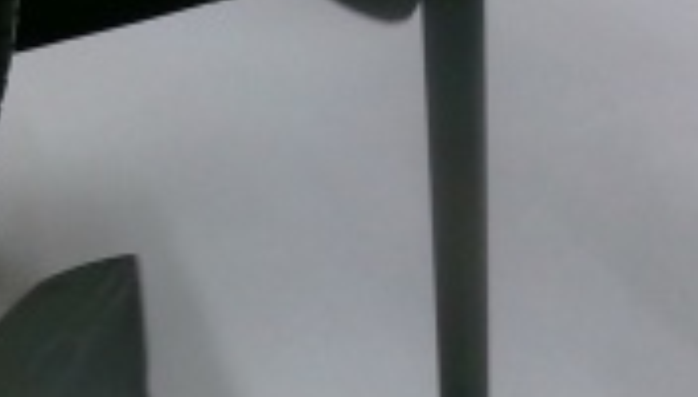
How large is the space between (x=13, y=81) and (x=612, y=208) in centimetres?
32.7

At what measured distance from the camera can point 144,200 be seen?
35.5 cm

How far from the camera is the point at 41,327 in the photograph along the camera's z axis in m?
0.079

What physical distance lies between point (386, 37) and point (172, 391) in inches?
9.20

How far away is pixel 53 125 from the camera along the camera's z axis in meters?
0.420

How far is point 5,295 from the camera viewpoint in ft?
1.050

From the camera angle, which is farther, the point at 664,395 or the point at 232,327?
the point at 232,327

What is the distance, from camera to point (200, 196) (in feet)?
1.154

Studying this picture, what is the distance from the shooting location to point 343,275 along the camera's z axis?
298 millimetres

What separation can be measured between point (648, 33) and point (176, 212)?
0.231 meters

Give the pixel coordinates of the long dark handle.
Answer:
[454, 295]

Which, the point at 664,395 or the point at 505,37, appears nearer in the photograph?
the point at 664,395

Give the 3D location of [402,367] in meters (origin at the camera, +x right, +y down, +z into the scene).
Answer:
(0.016, 0.051, 0.259)

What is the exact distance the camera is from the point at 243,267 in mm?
310

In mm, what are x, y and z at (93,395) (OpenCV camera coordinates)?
(-23, 18, 77)

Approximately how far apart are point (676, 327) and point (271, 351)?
125 millimetres

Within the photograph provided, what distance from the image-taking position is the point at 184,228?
33.5 centimetres

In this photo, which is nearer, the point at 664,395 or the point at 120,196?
the point at 664,395
